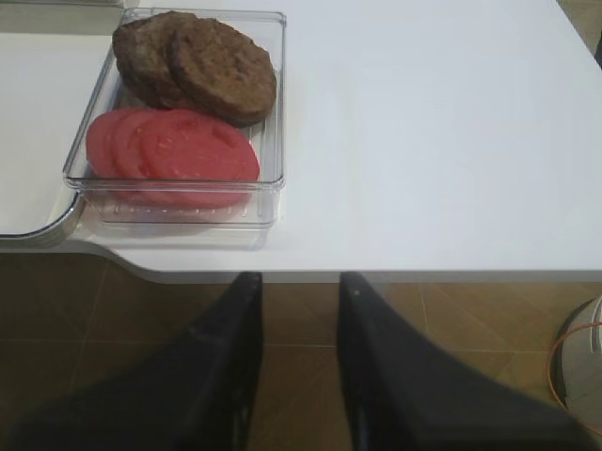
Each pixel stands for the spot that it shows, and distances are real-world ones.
Input: I'm wondering how far the point at (588, 309) is from the point at (275, 209). Answer in a sentence.
Output: The segment joining the point at (275, 209) and the point at (588, 309) has a length of 106.1 cm.
Input: Work out whether the point at (565, 192) or the point at (404, 307) is the more distant one. Answer in a sentence.
Output: Comparing how far the point at (565, 192) and the point at (404, 307) are from the camera, the farther is the point at (404, 307).
Input: Determine whether the point at (287, 157) is located at a distance greater than 60 cm from the camera. True or false?
Output: False
Input: I want to know how far the point at (243, 141) is from the camera. Answer in a sentence.
Output: Seen from the camera, the point at (243, 141) lies at a depth of 33.5 cm.
